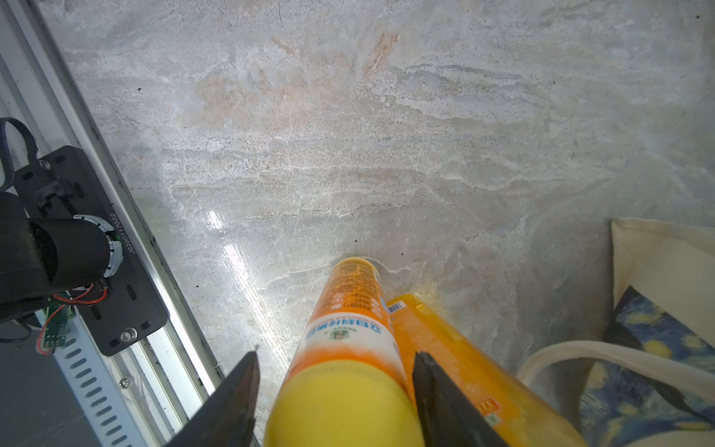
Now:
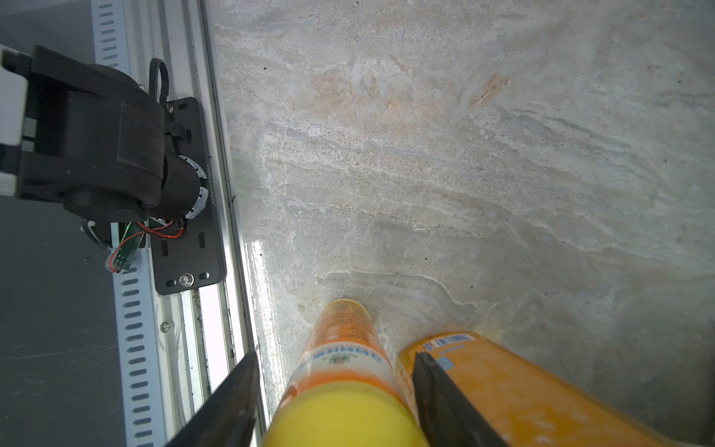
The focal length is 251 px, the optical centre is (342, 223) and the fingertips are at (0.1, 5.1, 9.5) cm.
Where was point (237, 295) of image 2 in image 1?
[188, 329]
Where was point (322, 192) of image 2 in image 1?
[240, 206]
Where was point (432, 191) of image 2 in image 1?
[347, 174]
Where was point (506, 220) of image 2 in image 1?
[421, 182]
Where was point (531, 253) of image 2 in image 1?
[449, 206]
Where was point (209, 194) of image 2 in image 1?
[123, 244]
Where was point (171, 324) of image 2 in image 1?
[130, 378]
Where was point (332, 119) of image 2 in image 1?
[229, 126]
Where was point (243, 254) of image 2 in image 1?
[181, 289]
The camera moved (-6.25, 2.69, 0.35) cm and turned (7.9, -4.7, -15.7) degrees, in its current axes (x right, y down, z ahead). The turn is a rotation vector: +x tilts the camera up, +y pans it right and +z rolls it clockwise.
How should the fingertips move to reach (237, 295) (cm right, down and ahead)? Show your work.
Match in image 1: (188, 329)
Lens distortion: small
Without the rotation = (188, 329) rotated by (-7.9, 4.7, 15.7) degrees = (180, 321)
Shift in x = 180 - 237 = -57 px
Pixels from centre = 180 - 342 = -162 px
Depth = (focal length × move right - pixels from centre × move ahead) / shift = (251 × (-6.25) - (-162) × 0.35) / (-57) = (-1568.75 - (-56.7)) / (-57) = -1512.05 / (-57) = 26.5 cm
Right of the camera ≈ -11.0 cm
Down from the camera ≈ 7.0 cm
Offset = (right, down, depth) - fingertips = (-11.0, 7.0, 26.5) - (0.1, 5.1, 9.5) = (-11.1, 1.9, 17.0) cm
Between the fingers? no
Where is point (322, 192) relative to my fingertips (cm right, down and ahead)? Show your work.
Match in image 1: (240, 206)
Lens distortion: small
Without the rotation = (240, 206) rotated by (-7.9, 4.7, 15.7) degrees = (267, 217)
Shift in x = 267 - 322 = -55 px
Pixels from centre = 267 - 342 = -75 px
Depth = (focal length × move right - pixels from centre × move ahead) / shift = (251 × (-6.25) - (-75) × 0.35) / (-55) = (-1568.75 - (-26.25)) / (-55) = -1542.5 / (-55) = 28.0 cm
Right of the camera ≈ -2.2 cm
Down from the camera ≈ -3.3 cm
Offset = (right, down, depth) - fingertips = (-2.2, -3.3, 28.0) - (0.1, 5.1, 9.5) = (-2.3, -8.4, 18.5) cm
Between the fingers? no
